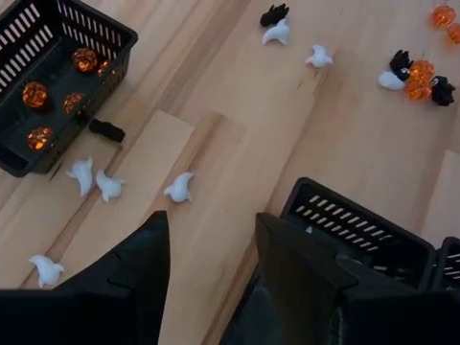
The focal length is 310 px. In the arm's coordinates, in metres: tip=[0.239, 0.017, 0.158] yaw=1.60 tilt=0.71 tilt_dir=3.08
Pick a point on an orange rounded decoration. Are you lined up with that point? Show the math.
Orange rounded decoration: at (34, 91)
Spot straight below the gripper: (190, 265)
Offset right in the picture ≈ -0.148 m
Offset up in the picture ≈ 0.156 m
Picture right, in the arm's axes = (cos(yaw), sin(yaw)) = (cos(1.60), sin(1.60)) = (-0.029, 1.000)
Picture up, in the arm's axes = (-sin(yaw), cos(yaw)) = (-1.000, -0.029)
Move = offset right × picture right + offset up × picture up = -0.148 × (-0.029, 1.000) + 0.156 × (-1.000, -0.029) = (-0.152, -0.153) m
Target = tip + move = (0.239, 0.017) + (-0.152, -0.153) = (0.087, -0.136) m
Length of the move = √((-0.152)² + (-0.153)²) = 0.216 m
Lined up (within 0.02 m)? 0.216 ≥ 0.02, so no
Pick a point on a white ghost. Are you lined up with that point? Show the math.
White ghost: at (175, 191)
Spot straight below the gripper: (190, 265)
Offset right in the picture ≈ -0.014 m
Offset up in the picture ≈ 0.062 m
Picture right, in the arm's axes = (cos(yaw), sin(yaw)) = (cos(1.60), sin(1.60)) = (-0.029, 1.000)
Picture up, in the arm's axes = (-sin(yaw), cos(yaw)) = (-1.000, -0.029)
Move = offset right × picture right + offset up × picture up = -0.014 × (-0.029, 1.000) + 0.062 × (-1.000, -0.029) = (-0.062, -0.016) m
Target = tip + move = (0.239, 0.017) + (-0.062, -0.016) = (0.177, 0.001) m
Length of the move = √((-0.062)² + (-0.016)²) = 0.064 m
Lined up (within 0.02 m)? 0.064 ≥ 0.02, so no
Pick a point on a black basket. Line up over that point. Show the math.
Black basket: at (18, 54)
Spot straight below the gripper: (190, 265)
Offset right in the picture ≈ -0.165 m
Offset up in the picture ≈ 0.191 m
Picture right, in the arm's axes = (cos(yaw), sin(yaw)) = (cos(1.60), sin(1.60)) = (-0.029, 1.000)
Picture up, in the arm's axes = (-sin(yaw), cos(yaw)) = (-1.000, -0.029)
Move = offset right × picture right + offset up × picture up = -0.165 × (-0.029, 1.000) + 0.191 × (-1.000, -0.029) = (-0.186, -0.171) m
Target = tip + move = (0.239, 0.017) + (-0.186, -0.171) = (0.053, -0.154) m
Length of the move = √((-0.186)² + (-0.171)²) = 0.253 m
Lined up to begin with (within 0.02 m)? 0.253 ≥ 0.02, so no
